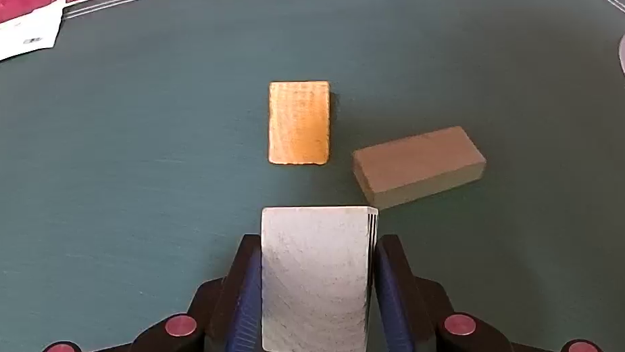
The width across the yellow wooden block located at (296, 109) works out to 0.030 m.
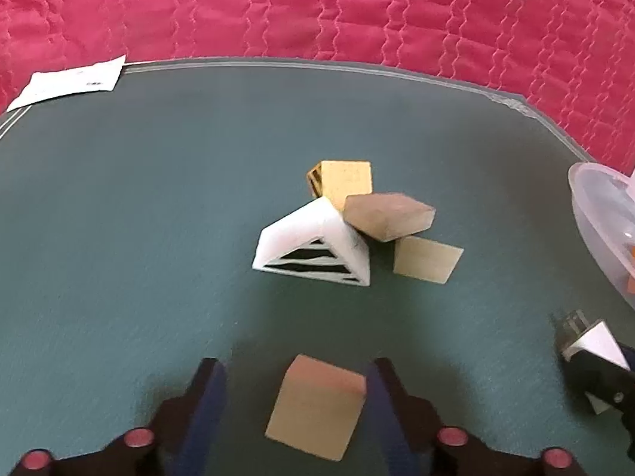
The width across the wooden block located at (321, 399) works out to 0.032 m.
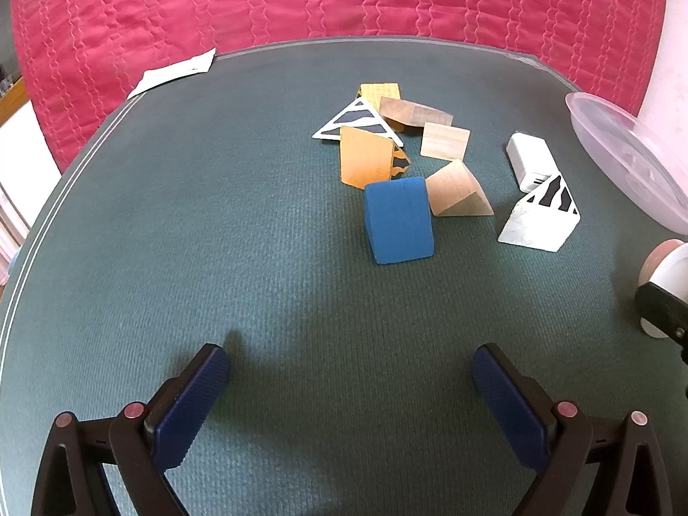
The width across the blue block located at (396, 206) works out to 0.032 m.
